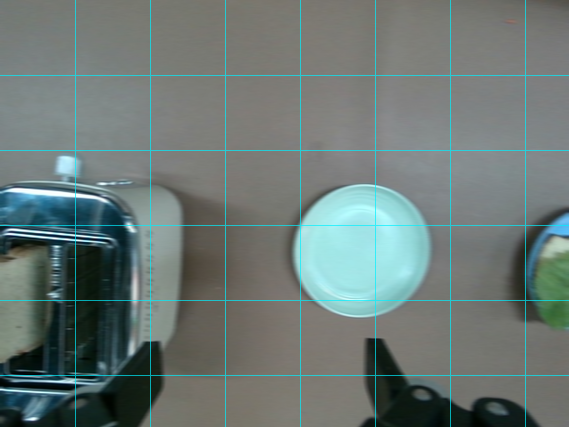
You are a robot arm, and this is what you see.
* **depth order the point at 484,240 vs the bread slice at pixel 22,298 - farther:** the point at 484,240
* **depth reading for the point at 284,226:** 0.518 meters
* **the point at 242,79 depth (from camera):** 0.490 meters
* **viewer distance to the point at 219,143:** 0.499 meters
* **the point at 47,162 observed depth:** 0.489 meters
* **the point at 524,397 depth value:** 0.573 meters
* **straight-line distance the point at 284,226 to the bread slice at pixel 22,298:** 0.320 meters
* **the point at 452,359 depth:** 0.558 meters
